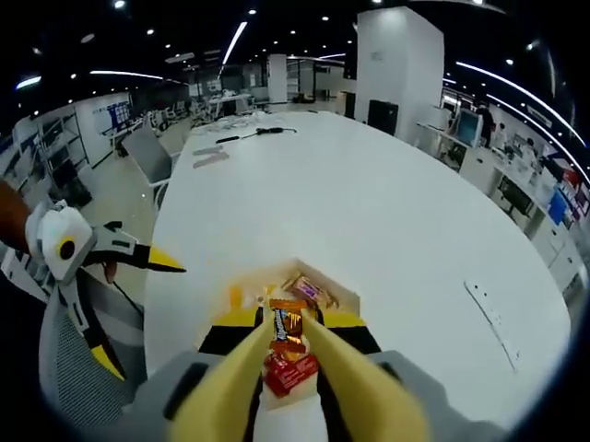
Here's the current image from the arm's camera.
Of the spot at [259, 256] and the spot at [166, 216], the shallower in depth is the spot at [259, 256].
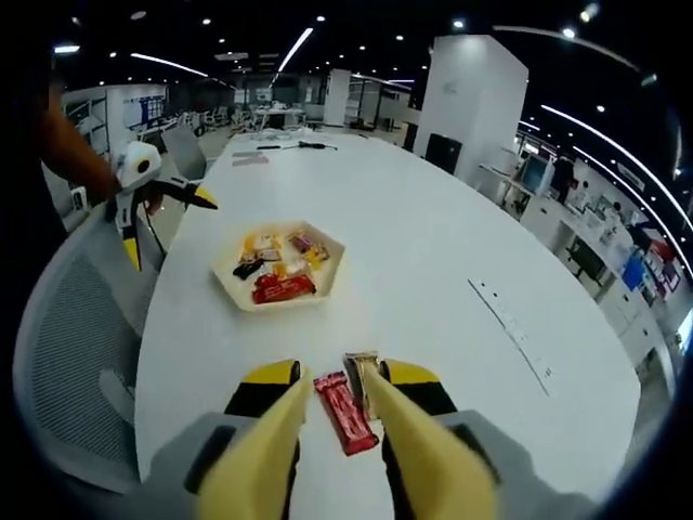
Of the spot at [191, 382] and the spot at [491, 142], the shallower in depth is the spot at [191, 382].
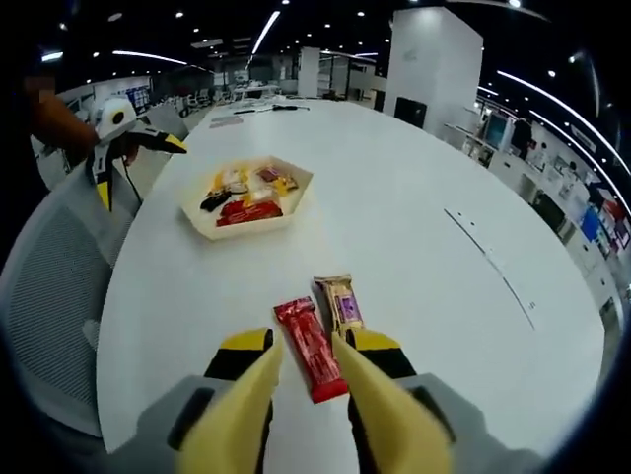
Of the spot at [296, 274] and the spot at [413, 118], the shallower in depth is the spot at [296, 274].
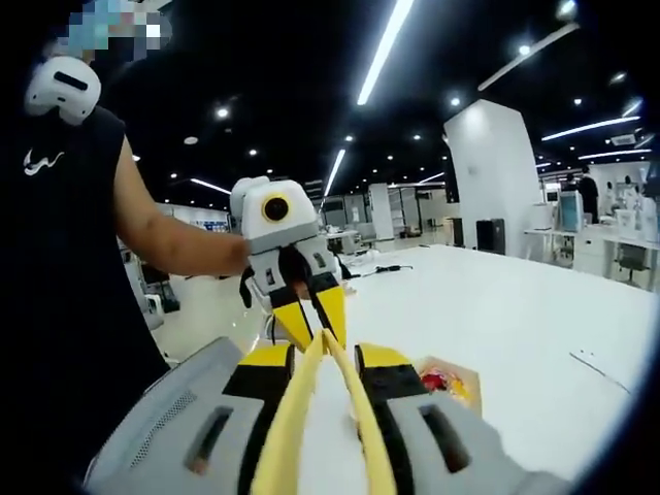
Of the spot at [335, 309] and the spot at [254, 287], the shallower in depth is the spot at [335, 309].
